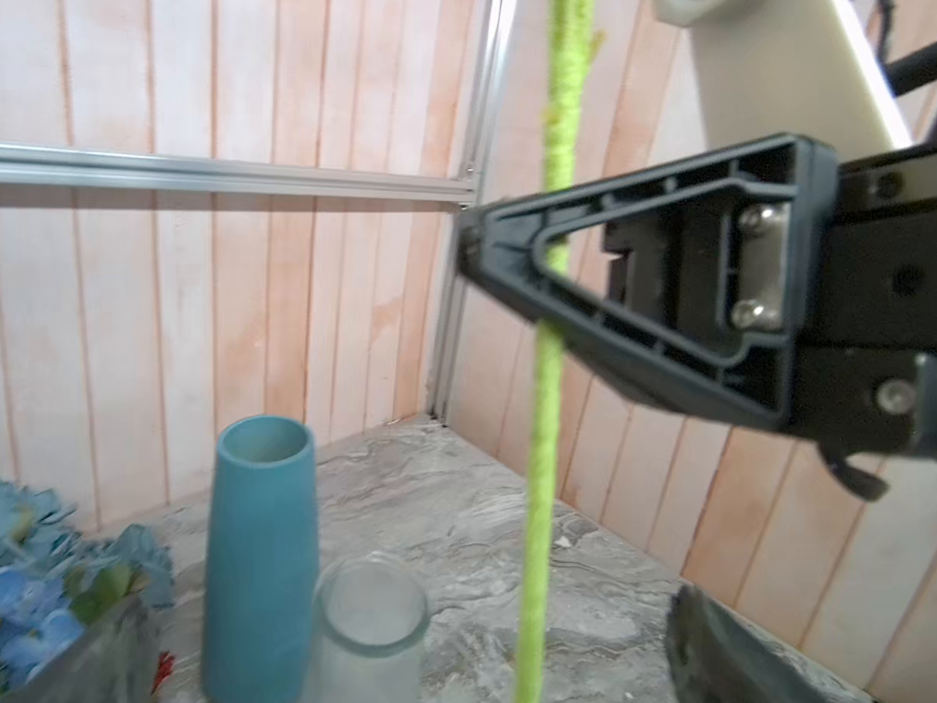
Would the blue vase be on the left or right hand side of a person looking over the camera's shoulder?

Left.

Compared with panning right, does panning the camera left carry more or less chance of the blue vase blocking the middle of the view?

More.

